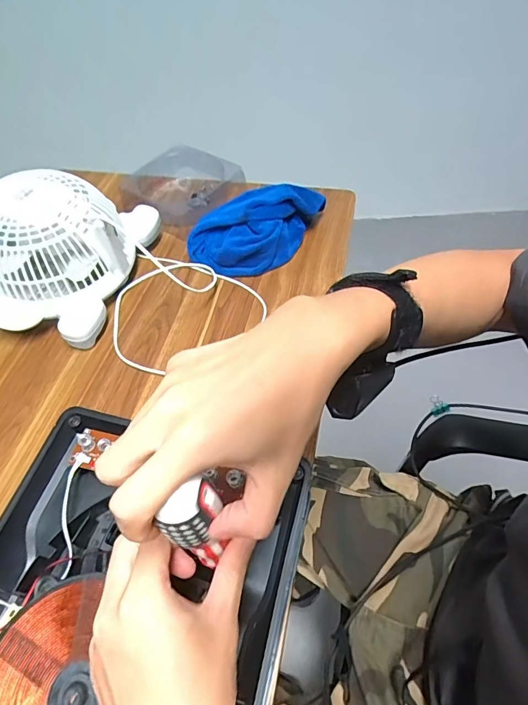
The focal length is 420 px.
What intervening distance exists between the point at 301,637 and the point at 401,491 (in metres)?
0.65

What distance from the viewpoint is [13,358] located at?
1.894 feet

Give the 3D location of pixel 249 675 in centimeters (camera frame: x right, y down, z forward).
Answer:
(-1.2, 25.6, 33.3)

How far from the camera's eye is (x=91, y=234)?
22.05 inches

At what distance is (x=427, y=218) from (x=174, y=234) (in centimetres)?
146.0

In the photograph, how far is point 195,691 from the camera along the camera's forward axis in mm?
214

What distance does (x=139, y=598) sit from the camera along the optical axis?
23.0 cm

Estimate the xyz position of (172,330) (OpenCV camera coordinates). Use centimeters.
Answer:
(-12.9, -3.1, 58.8)

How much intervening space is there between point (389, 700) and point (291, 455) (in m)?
0.43

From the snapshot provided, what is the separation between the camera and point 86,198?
578mm

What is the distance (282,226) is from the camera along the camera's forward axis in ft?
2.12

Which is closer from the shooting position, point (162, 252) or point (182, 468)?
point (182, 468)

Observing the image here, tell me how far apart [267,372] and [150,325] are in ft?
1.34

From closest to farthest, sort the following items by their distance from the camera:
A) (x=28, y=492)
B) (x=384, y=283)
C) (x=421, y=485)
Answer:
(x=384, y=283) < (x=28, y=492) < (x=421, y=485)

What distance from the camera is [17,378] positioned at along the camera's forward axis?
557mm

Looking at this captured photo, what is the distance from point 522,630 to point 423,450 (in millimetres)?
294

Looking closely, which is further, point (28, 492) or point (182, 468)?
point (28, 492)

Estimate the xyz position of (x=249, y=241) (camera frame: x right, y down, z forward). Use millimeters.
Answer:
(-22, -164, 621)

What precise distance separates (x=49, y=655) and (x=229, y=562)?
0.19 metres

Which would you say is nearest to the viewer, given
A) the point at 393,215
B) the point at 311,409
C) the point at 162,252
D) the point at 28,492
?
the point at 311,409

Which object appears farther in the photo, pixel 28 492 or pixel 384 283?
pixel 28 492

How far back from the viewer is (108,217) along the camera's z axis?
599 mm

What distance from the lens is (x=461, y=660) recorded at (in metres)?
0.41
